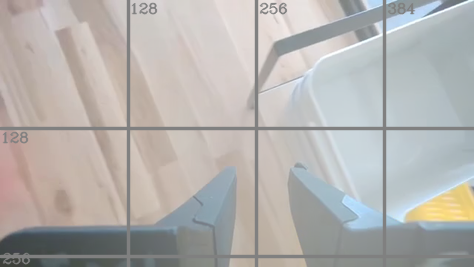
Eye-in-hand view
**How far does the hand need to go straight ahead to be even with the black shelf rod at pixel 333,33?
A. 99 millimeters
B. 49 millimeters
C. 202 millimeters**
A

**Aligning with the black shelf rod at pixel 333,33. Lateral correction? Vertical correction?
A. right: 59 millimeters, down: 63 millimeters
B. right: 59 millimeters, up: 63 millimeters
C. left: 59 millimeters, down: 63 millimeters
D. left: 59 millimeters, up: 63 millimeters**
B

